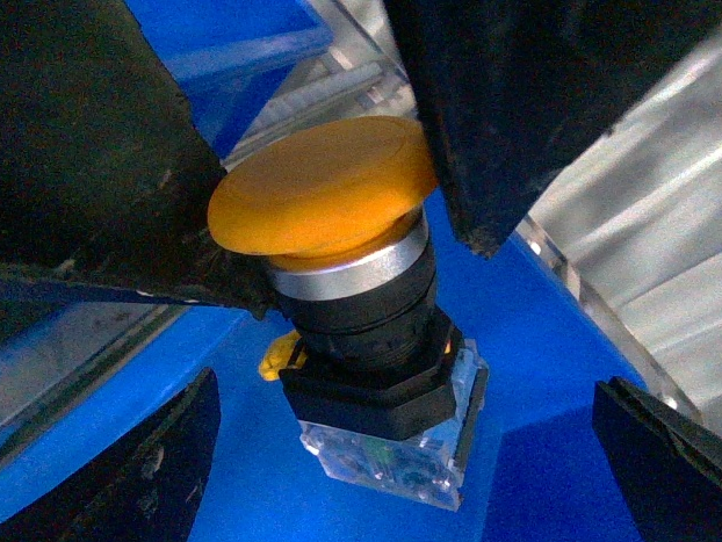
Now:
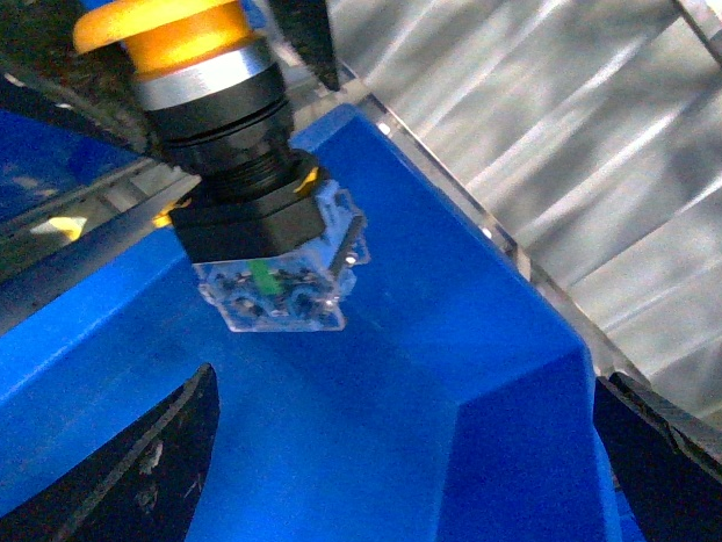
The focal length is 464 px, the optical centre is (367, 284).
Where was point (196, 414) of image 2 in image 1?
on the gripper
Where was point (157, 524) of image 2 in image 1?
on the gripper
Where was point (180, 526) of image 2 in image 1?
on the gripper
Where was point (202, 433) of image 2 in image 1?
on the gripper
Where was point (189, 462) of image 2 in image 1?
on the gripper
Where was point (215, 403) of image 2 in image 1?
on the gripper
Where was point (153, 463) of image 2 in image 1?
on the gripper
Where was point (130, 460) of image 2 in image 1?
on the gripper
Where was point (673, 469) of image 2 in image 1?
on the gripper
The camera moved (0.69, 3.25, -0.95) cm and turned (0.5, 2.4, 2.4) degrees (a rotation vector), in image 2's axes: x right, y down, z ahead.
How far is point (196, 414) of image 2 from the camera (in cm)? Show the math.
Match in image 1: it moves with the camera, so can't triangulate
Depth by eye ~ 8.8 cm
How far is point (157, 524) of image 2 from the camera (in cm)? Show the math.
Match in image 1: it moves with the camera, so can't triangulate
Depth by eye ~ 7.7 cm
